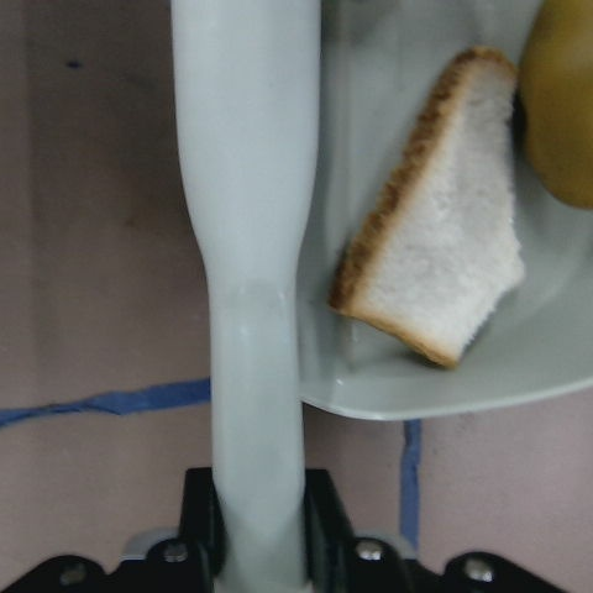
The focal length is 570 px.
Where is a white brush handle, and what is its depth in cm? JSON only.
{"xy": [246, 54], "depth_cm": 14.7}
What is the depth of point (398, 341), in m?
0.235
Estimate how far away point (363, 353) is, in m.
0.232
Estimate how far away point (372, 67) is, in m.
0.216
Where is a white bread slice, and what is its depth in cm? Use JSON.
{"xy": [430, 264], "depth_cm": 20.9}
